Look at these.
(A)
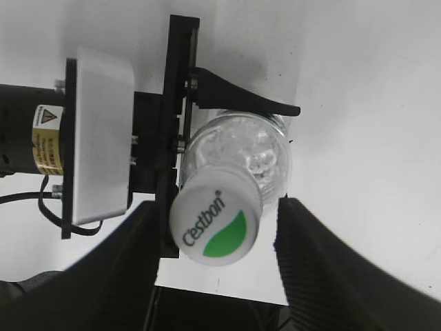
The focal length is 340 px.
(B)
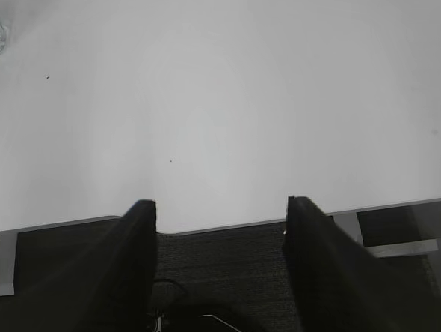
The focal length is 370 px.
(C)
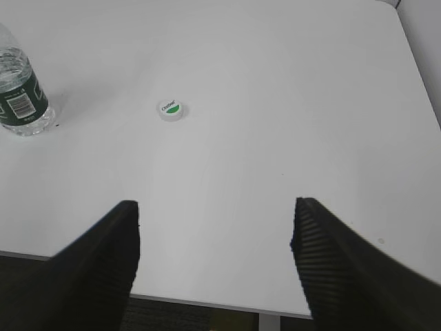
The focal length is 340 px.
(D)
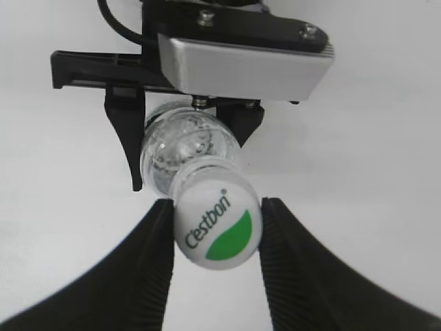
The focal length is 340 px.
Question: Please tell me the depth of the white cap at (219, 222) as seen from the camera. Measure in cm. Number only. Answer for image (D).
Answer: 11.1

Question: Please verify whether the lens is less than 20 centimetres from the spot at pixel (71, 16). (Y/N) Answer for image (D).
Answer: N

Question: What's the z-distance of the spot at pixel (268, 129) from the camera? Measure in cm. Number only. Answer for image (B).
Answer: 34.2

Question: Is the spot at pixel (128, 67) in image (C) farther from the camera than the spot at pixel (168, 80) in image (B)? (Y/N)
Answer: Y

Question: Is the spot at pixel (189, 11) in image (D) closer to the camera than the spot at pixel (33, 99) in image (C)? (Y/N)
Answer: Y

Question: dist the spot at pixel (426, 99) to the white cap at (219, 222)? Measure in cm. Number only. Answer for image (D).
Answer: 28.5

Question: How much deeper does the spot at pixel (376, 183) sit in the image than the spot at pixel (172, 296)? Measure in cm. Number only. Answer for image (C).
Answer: 8.9

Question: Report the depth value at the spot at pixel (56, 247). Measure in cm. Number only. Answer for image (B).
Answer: 103.7

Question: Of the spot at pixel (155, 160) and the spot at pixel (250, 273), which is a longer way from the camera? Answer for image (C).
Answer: spot at pixel (155, 160)

